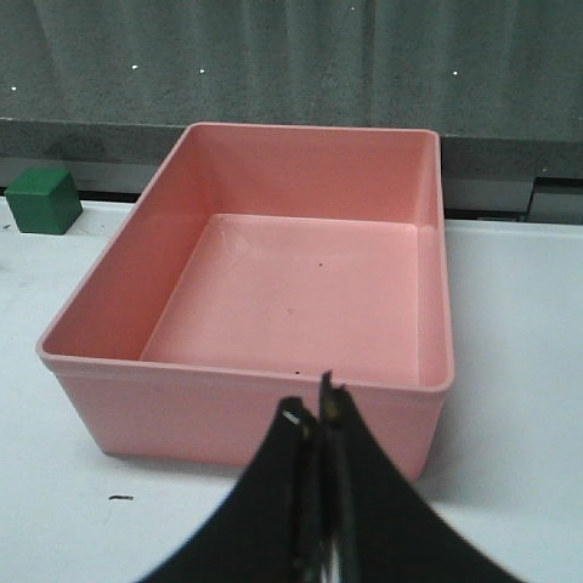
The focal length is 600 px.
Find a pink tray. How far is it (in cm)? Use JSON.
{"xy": [276, 258], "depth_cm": 57.2}
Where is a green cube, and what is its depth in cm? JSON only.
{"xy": [44, 199], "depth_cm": 59.3}
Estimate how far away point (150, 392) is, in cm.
35.3
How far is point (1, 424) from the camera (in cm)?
43.7
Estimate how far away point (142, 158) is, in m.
0.624
